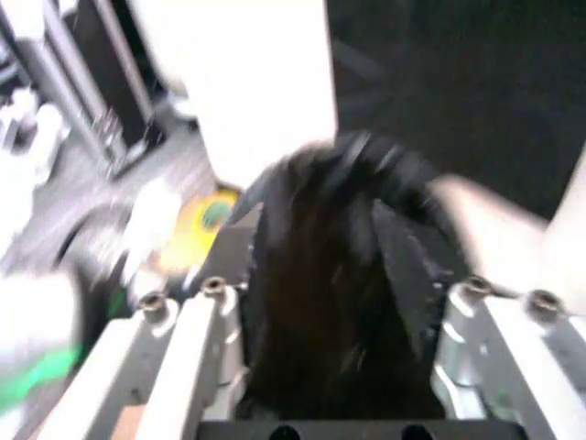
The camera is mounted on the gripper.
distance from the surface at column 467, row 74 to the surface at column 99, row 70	1075 millimetres.
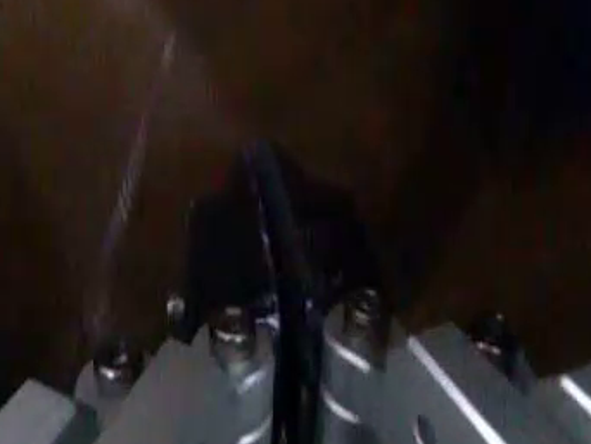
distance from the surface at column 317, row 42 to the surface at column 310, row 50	3 millimetres.
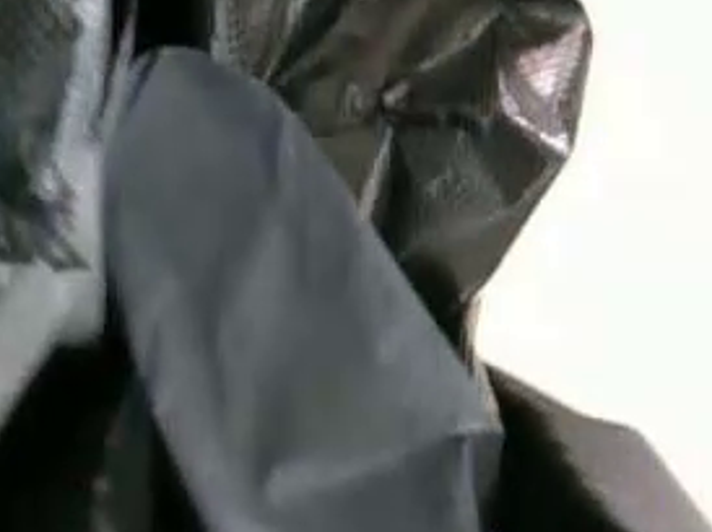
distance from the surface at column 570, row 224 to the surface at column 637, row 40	119 millimetres.
